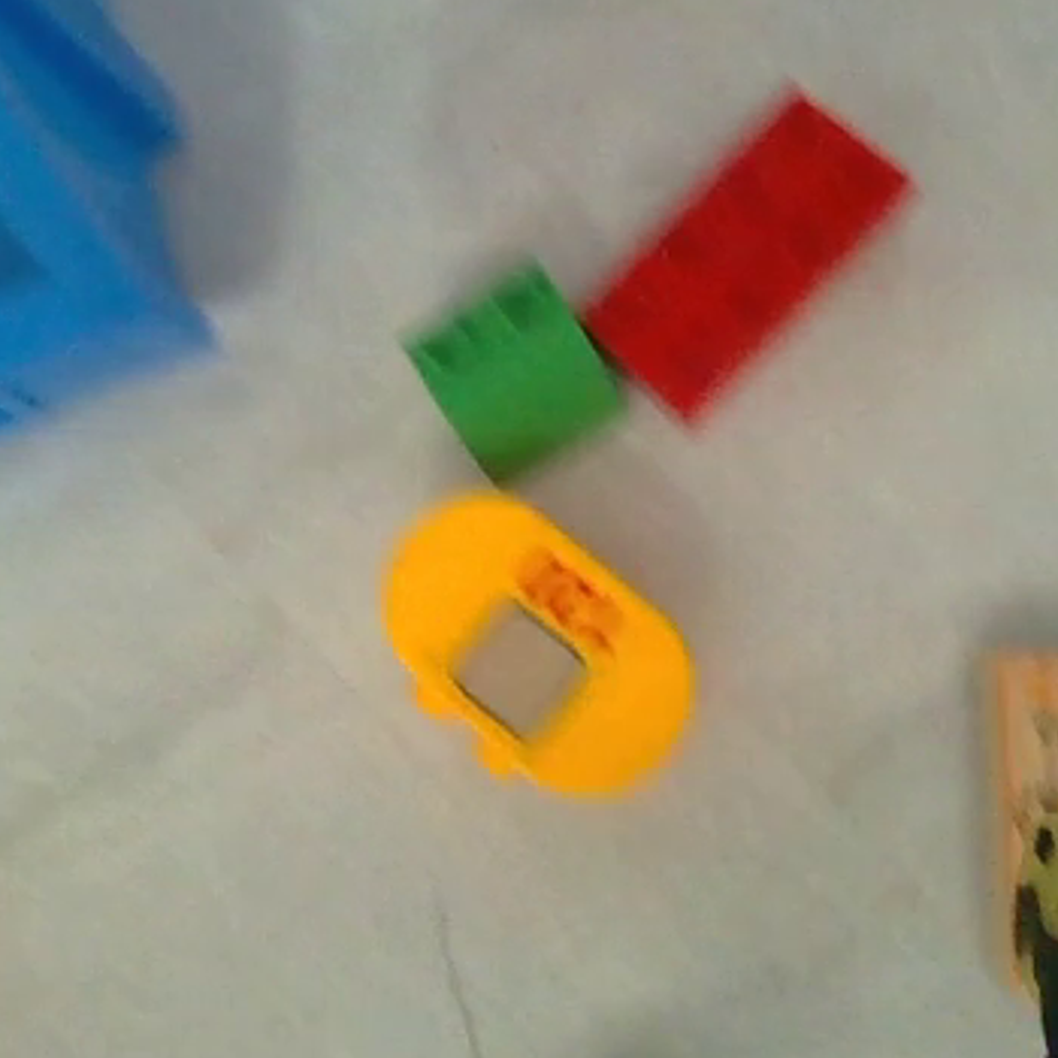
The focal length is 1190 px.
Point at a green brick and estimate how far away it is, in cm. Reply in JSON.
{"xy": [512, 367], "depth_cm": 22.7}
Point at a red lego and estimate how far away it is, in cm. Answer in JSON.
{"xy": [799, 194], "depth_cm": 22.9}
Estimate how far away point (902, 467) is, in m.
0.238
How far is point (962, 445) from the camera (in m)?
0.236
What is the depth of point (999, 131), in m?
0.244
